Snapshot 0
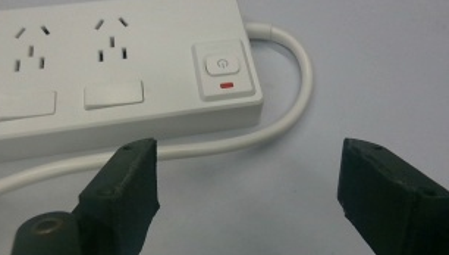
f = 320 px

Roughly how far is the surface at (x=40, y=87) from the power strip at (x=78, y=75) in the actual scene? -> 20 mm.
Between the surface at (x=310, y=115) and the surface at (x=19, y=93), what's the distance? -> 161 mm.
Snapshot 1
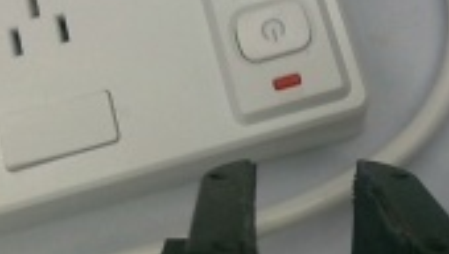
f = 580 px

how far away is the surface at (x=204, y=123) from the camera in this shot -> 143 mm.
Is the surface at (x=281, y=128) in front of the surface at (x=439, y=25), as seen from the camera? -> Yes.
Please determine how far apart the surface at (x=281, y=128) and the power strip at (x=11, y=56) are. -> 73 mm.
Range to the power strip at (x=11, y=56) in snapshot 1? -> 155 mm.
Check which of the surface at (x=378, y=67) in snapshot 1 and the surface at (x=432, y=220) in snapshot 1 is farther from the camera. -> The surface at (x=378, y=67) in snapshot 1.
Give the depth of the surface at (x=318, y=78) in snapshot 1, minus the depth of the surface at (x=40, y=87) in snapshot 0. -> -25 mm.
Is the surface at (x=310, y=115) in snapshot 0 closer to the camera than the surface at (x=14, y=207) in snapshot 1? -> No.
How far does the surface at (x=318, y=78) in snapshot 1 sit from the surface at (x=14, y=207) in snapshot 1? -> 82 mm.
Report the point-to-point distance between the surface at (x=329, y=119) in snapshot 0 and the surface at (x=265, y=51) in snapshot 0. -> 63 mm.
